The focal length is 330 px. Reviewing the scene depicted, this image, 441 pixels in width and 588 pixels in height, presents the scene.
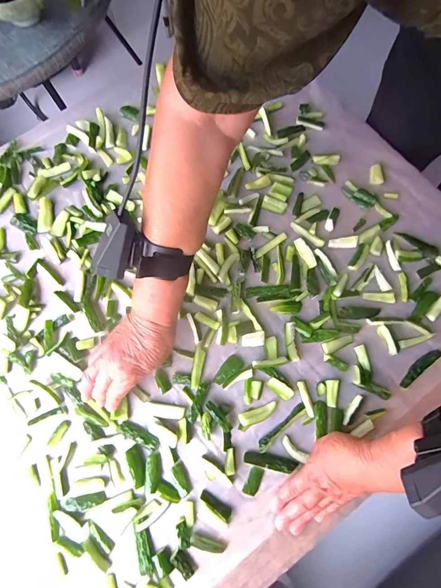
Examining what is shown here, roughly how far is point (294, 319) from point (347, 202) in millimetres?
205

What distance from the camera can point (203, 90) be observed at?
232 millimetres

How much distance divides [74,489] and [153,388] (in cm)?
15.5

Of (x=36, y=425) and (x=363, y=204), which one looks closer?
(x=36, y=425)

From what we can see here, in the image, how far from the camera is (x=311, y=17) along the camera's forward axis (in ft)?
0.637

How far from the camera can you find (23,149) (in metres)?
0.558

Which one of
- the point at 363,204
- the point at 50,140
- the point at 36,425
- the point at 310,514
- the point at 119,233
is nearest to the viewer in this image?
the point at 119,233

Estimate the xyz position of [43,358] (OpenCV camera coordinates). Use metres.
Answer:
(-0.246, 0.090, 0.462)

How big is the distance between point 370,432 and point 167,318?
0.304 meters

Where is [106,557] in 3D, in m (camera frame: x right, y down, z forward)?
(-0.139, 0.322, 0.407)

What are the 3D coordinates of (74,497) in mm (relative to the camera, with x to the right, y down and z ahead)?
(-184, 255, 418)

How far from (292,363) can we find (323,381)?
0.047m

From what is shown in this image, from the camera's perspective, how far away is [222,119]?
286mm

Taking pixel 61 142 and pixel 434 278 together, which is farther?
pixel 61 142

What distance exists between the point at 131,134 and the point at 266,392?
0.472m

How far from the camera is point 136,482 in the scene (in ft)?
1.365

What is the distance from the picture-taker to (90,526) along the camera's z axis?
1.360 feet

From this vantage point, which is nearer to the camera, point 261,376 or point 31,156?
point 261,376

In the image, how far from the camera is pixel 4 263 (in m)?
0.500

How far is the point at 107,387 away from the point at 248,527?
0.811ft

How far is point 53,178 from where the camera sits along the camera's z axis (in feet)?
1.775

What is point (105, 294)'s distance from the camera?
48.6 centimetres

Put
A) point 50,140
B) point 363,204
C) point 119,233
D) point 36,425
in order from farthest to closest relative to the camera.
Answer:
point 50,140, point 363,204, point 36,425, point 119,233
